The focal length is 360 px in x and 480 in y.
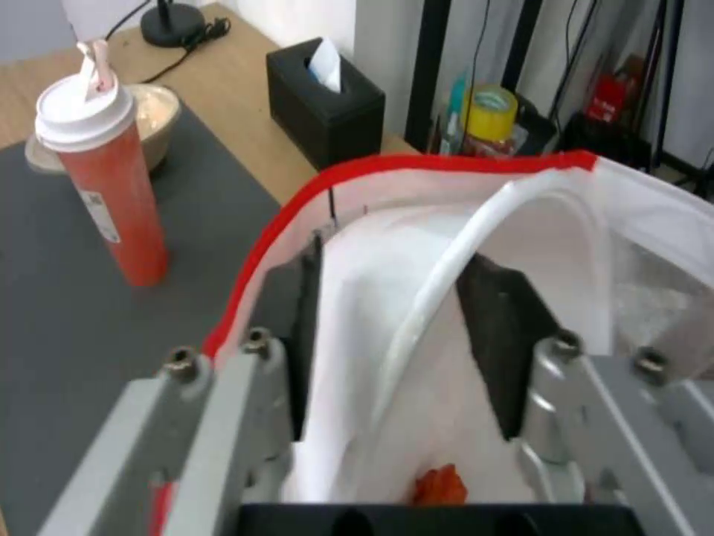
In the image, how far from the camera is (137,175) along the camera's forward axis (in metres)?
0.409

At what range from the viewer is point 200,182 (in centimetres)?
60.9

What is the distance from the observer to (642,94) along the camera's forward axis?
81.97 inches

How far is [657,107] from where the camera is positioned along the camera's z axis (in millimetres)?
2014

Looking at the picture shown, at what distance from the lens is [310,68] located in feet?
2.178

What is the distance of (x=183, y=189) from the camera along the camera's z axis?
596 mm

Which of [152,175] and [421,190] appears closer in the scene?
[421,190]

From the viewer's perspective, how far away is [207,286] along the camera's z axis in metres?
0.498

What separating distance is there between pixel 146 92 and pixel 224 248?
10.91 inches

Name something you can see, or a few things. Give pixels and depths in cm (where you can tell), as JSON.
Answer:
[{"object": "red scrap", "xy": [440, 484]}, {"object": "cup", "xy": [108, 173], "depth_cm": 38.0}, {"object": "bag", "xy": [313, 185]}]

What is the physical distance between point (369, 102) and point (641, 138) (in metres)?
2.416

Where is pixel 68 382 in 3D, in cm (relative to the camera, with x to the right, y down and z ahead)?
(-33.5, 10.0, 41.3)

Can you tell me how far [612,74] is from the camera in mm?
2205

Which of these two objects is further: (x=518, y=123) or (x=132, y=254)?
(x=518, y=123)

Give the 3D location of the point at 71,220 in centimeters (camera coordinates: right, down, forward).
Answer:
(-43.3, -5.3, 54.0)

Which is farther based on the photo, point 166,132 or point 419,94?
point 419,94

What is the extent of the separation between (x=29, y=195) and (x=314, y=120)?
1.494ft

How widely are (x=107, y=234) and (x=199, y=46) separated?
57.7 cm
